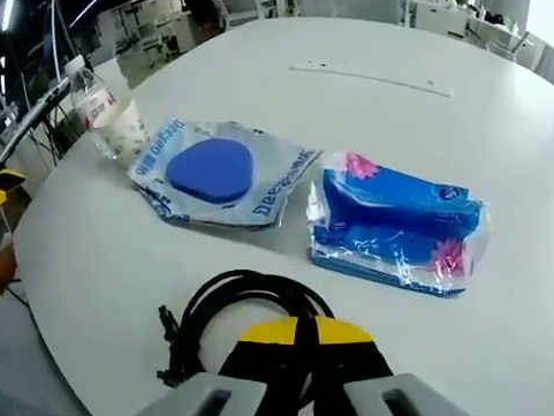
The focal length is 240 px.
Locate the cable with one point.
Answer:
[236, 308]

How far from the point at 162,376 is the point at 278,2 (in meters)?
3.953

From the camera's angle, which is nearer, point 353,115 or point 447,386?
point 447,386

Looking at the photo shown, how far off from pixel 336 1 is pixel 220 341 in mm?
1168

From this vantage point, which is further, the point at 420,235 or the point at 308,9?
the point at 308,9

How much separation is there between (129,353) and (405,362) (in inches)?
8.29

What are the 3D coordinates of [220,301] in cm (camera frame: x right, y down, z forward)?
(-4.1, 6.6, 16.1)

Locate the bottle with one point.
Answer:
(92, 112)

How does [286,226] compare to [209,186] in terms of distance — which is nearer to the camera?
[286,226]

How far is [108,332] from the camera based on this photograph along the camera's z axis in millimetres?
160

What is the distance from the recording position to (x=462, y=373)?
3.92 inches

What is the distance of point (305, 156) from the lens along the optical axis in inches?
8.86

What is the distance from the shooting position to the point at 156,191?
0.773 ft

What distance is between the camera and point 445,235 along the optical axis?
149 mm

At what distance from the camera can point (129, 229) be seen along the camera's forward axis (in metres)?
0.225

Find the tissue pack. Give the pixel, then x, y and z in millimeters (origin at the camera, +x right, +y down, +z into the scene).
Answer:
(397,221), at (88, 10, 162)

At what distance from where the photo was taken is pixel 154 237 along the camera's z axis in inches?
8.40

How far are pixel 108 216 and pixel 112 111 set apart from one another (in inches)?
5.97

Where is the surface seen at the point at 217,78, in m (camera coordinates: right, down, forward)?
(-0.123, -0.254, 0.422)

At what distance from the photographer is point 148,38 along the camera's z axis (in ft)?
10.007
